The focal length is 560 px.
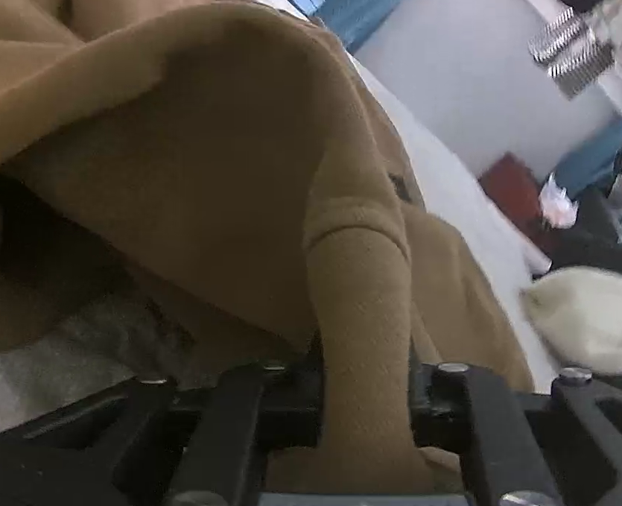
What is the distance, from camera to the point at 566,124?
2469mm

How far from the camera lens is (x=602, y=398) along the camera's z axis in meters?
0.086

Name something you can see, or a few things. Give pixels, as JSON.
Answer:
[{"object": "tan sweatshirt", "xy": [188, 100]}]

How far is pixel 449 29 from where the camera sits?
7.421 feet

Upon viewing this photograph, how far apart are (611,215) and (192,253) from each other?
2.315m

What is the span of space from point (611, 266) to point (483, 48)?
186.9cm

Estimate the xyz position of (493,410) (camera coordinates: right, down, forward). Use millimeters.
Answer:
(29, 26, 85)

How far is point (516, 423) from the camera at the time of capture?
80 millimetres

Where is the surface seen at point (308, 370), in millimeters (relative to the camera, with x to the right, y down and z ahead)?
(-1, 23, 107)

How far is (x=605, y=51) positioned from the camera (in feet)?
5.525

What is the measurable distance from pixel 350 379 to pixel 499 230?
2.438ft

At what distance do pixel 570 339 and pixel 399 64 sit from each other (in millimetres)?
2000

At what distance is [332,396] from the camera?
0.319ft

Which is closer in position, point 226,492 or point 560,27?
point 226,492

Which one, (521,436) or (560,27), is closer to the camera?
(521,436)

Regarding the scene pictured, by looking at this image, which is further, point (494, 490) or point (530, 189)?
point (530, 189)

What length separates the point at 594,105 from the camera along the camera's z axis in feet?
7.843

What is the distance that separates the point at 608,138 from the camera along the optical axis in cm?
236.1
